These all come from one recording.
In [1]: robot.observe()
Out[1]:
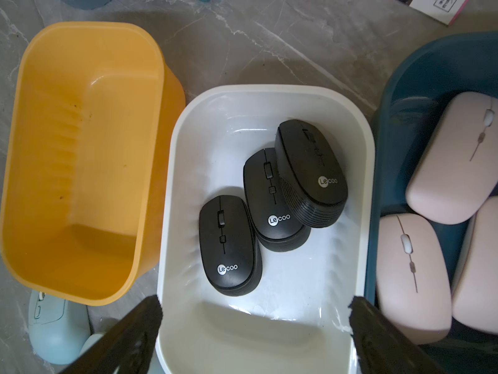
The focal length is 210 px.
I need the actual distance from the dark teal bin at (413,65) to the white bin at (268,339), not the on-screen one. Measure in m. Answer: 0.266 m.
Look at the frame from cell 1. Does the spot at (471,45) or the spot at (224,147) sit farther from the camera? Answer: The spot at (224,147).
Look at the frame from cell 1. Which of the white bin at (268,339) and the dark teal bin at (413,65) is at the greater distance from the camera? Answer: The white bin.
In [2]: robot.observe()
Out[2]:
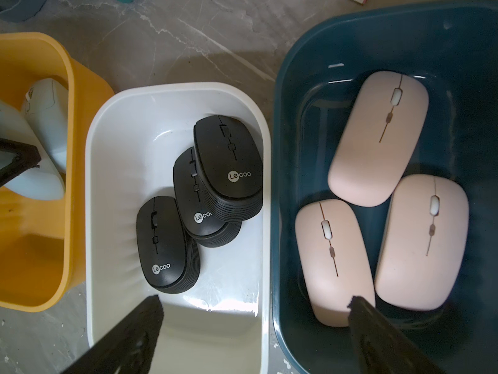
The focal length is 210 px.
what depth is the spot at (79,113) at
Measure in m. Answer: 0.192 m.
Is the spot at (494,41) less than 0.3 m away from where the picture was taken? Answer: Yes.
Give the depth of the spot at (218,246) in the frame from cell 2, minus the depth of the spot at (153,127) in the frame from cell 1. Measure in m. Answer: 0.034 m.
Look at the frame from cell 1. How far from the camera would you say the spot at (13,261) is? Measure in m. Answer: 0.210 m.
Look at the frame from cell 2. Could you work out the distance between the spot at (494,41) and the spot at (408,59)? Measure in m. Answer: 0.047 m.
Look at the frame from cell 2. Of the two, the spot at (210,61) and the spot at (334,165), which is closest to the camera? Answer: The spot at (334,165).
